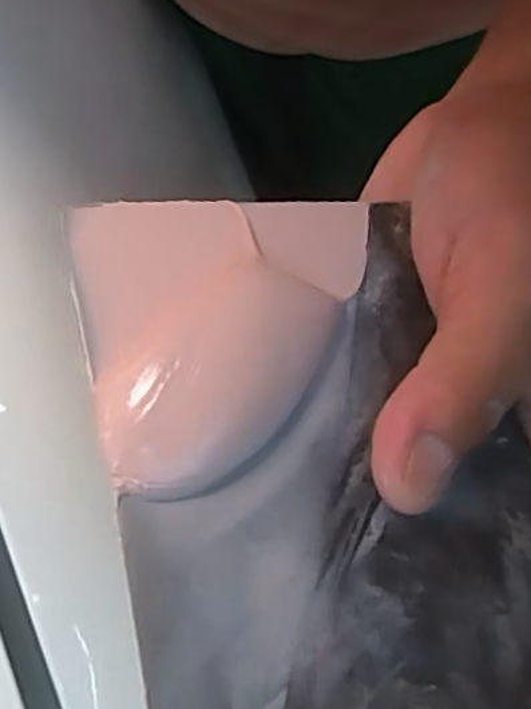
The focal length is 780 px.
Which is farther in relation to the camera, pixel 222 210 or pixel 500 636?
pixel 222 210

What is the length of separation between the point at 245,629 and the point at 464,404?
0.06 metres

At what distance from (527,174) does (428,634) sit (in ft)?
0.33

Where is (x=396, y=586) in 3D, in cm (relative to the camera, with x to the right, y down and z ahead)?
(2.8, 4.9, 16.6)

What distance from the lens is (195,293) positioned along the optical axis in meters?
0.18

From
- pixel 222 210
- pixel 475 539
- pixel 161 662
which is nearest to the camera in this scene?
pixel 161 662

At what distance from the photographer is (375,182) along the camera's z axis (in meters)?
0.23

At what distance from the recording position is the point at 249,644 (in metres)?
0.16

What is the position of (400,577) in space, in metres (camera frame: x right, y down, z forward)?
(0.029, 0.047, 0.167)

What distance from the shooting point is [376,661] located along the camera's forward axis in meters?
0.16

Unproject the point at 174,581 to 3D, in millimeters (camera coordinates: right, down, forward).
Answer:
(-18, 46, 159)

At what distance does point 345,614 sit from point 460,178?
0.322ft

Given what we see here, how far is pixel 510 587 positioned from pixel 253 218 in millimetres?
104

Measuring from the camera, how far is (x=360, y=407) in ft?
0.60

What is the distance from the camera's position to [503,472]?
0.18 metres

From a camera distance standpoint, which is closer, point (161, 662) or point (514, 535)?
point (161, 662)

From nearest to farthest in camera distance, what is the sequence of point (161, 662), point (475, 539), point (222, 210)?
point (161, 662) → point (475, 539) → point (222, 210)

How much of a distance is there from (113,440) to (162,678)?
0.157 ft

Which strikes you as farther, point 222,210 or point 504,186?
point 222,210

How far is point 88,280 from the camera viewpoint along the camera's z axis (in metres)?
0.18

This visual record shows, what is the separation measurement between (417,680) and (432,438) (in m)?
0.05

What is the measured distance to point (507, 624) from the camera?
167mm

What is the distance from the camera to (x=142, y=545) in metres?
0.16
